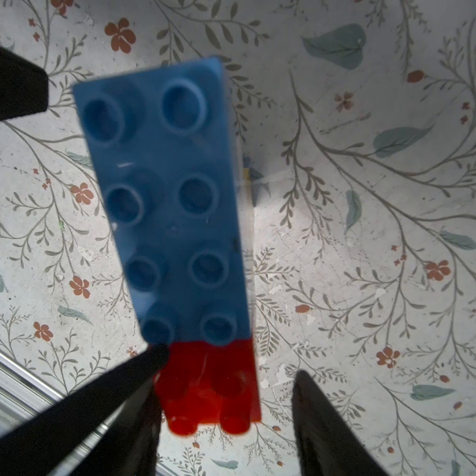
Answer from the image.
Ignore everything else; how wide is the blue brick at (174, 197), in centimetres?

about 2.9 centimetres

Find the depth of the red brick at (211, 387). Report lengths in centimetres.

about 7.9 centimetres

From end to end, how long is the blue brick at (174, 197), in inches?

about 2.5 inches

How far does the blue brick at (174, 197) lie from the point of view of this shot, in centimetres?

about 5.9 centimetres

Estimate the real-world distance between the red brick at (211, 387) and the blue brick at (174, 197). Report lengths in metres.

about 0.054 metres

